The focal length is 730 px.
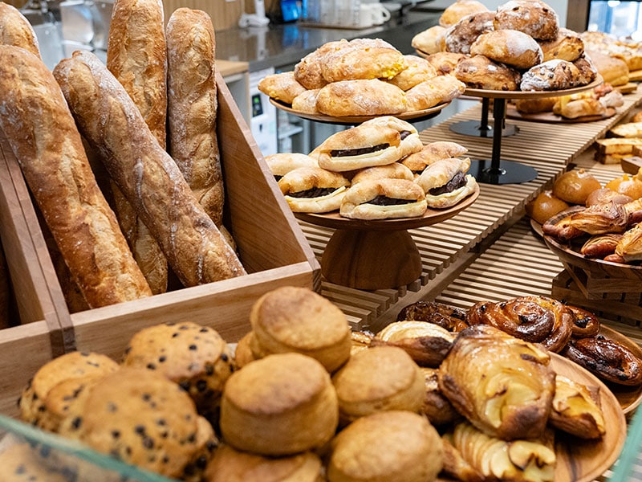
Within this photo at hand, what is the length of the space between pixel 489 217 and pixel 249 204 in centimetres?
72

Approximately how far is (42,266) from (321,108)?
34.1 inches

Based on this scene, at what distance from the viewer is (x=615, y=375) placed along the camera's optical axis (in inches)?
44.2

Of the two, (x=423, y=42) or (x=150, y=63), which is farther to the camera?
(x=423, y=42)

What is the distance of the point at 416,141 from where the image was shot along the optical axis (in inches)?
56.4

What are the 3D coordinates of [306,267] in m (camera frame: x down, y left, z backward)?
(0.03, 0.02, -0.91)

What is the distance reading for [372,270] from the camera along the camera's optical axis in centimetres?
137

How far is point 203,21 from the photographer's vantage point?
3.73 feet

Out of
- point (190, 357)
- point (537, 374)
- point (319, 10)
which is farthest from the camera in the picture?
point (319, 10)

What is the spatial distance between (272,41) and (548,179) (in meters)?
2.68

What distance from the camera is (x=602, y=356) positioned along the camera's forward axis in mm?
1151

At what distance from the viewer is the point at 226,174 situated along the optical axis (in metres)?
1.19

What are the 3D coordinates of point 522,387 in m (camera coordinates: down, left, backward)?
(0.15, -0.20, -0.72)

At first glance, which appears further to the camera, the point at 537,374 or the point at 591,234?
the point at 591,234

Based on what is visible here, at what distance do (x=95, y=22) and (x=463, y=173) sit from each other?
9.66ft

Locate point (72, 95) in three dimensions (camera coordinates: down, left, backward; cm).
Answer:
(-20, 34, -100)

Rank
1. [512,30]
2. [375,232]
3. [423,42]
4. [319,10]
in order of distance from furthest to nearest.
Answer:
[319,10] → [423,42] → [512,30] → [375,232]

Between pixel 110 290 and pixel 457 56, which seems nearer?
pixel 110 290

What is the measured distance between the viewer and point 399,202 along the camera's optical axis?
4.04 ft

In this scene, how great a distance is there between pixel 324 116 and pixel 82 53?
643 mm

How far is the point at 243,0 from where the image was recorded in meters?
4.76

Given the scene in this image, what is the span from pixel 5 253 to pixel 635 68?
274cm

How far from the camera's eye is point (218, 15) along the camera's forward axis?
4.62 m
